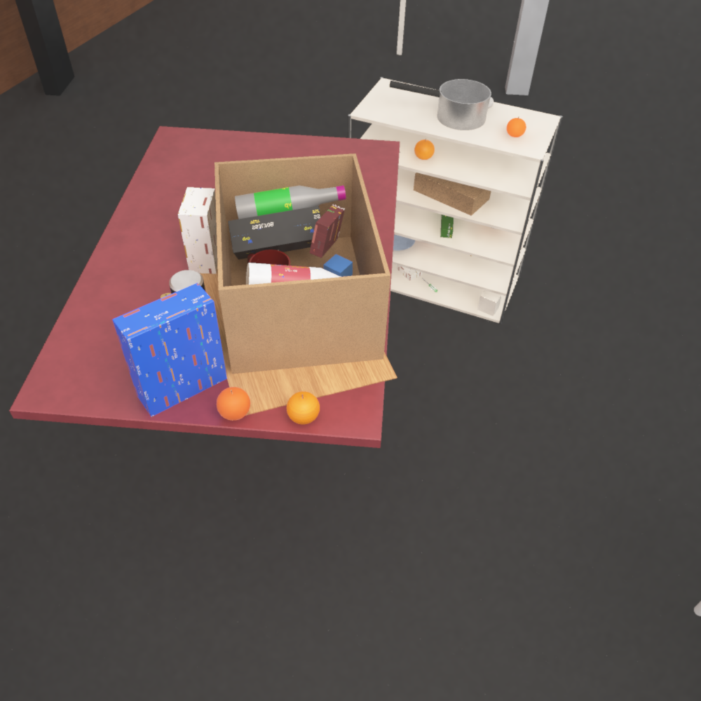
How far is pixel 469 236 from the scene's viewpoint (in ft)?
8.540

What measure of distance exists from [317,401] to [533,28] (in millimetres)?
3238

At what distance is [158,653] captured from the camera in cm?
183.9

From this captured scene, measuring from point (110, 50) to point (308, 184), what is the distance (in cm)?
343.4

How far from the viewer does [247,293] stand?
1194 millimetres

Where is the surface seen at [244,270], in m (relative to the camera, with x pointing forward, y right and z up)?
(1.545, -0.237, 0.180)

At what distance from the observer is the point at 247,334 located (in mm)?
1268

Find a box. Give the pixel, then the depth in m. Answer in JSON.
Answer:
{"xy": [172, 348], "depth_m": 1.192}

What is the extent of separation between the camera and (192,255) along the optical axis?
150.1 centimetres

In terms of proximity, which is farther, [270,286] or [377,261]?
[377,261]

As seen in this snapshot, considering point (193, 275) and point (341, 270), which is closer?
point (193, 275)

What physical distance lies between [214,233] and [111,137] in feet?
8.018

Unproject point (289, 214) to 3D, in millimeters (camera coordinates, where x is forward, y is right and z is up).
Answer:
(1427, -127, 281)

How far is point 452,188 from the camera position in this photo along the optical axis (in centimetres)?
243.5

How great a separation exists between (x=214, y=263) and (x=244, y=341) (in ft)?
1.020

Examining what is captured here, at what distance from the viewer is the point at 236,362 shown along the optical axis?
131.7 centimetres

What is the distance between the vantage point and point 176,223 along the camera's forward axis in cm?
166.4

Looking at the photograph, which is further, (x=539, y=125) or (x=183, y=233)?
(x=539, y=125)
